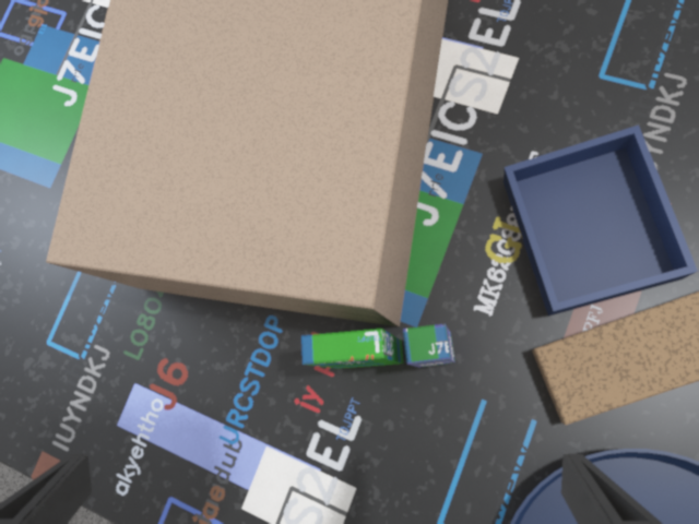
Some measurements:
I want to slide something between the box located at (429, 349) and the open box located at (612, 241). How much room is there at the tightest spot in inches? 1.9 in.
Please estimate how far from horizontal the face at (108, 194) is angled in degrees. 0 degrees.
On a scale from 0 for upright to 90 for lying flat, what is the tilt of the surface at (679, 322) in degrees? 90 degrees.
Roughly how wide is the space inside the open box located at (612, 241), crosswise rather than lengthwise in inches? 2.3 in.
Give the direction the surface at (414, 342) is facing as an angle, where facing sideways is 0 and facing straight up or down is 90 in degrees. 90 degrees.
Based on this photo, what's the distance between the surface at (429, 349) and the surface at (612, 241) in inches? 4.5 in.
